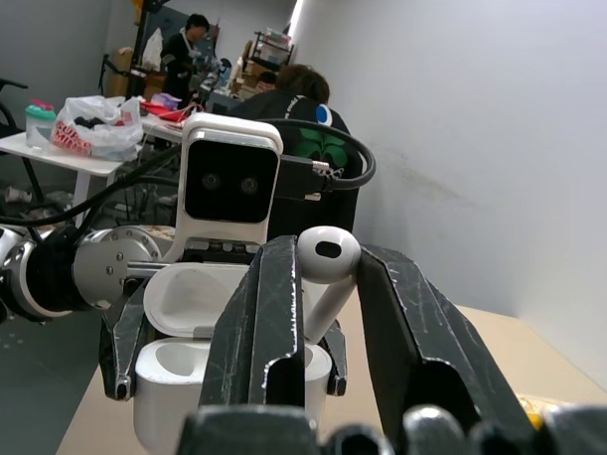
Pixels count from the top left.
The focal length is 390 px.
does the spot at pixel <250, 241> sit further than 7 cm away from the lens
Yep.
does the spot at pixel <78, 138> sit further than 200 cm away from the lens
Nope.
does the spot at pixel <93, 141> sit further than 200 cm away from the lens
Nope.
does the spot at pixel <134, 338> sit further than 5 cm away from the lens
Yep.
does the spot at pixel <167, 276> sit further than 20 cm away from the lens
Nope.
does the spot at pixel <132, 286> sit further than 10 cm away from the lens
Yep.
